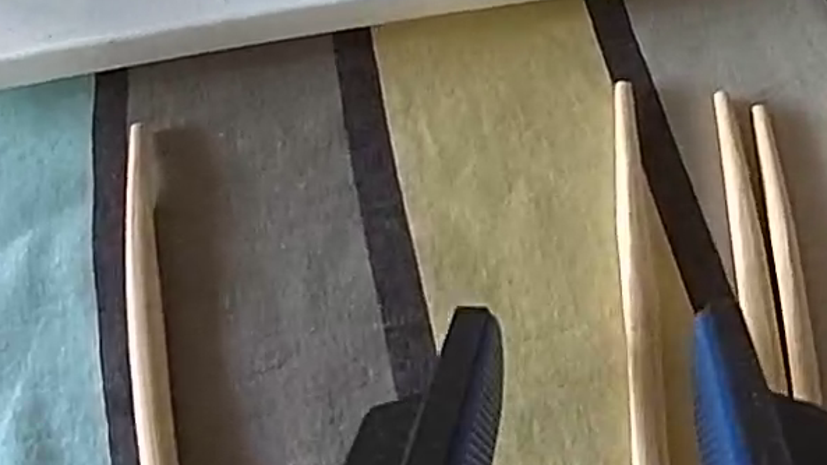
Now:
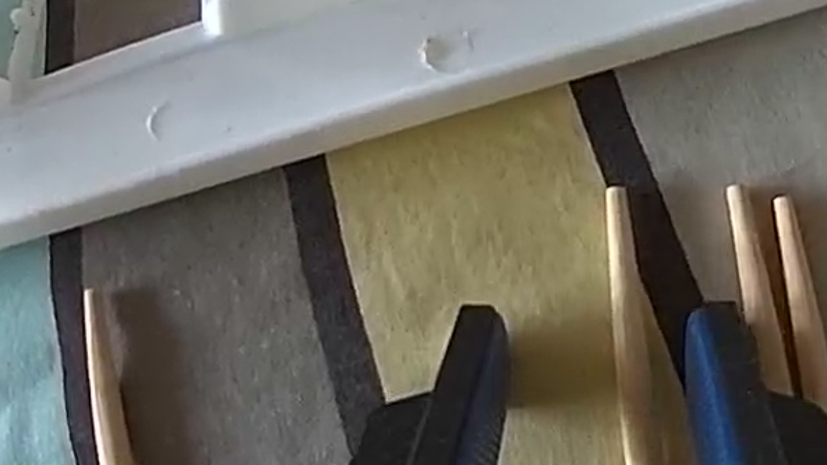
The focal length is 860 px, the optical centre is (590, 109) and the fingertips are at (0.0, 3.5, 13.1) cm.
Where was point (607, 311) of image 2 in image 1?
[611, 180]
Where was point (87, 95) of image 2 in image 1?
out of view
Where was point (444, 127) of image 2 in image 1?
[481, 19]
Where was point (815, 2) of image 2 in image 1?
out of view
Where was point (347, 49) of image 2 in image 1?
out of view
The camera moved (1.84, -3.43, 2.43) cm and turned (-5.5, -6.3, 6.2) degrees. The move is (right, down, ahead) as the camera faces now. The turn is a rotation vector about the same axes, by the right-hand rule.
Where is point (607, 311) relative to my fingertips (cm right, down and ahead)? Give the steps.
In image 1: (611, 180)
Lens distortion: small
Without the rotation = (611, 180) rotated by (5.5, 6.3, -6.2) degrees = (709, 90)
Parallax in y = 90 - 311 = -221 px
Pixels from centre = 90 - 109 = -19 px
Depth = (focal length * move down - pixels from centre * move ahead) / parallax = (860 * (-3.43) - (-19) * 2.43) / (-221) = (-2949.8 - (-46.17)) / (-221) = -2903.63 / (-221) = 13.1 cm
Right of the camera = (x - centre x) * depth / focal length = (607 - 590) * 13.1 / 860 = 0.3 cm
Down from the camera = (y - centre y) * depth / focal length = (311 - 109) * 13.1 / 860 = 3.1 cm
Offset = (right, down, depth) - fingertips = (0.3, 3.1, 13.1) - (0.0, 3.5, 13.1) = (0.3, -0.4, 0.0) cm
Would the fingertips close on that exact spot? yes
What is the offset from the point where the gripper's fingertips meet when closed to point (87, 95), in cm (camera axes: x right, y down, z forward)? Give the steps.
In image 1: out of view, so can't triangulate
Depth by eye ~ 13.7 cm
Right of the camera ~ -9.1 cm
Down from the camera ~ -0.3 cm
Offset = (right, down, depth) - fingertips = (-9.1, -0.3, 13.7) - (0.0, 3.5, 13.1) = (-9.1, -3.8, 0.6) cm
Would the fingertips close on that exact spot? no
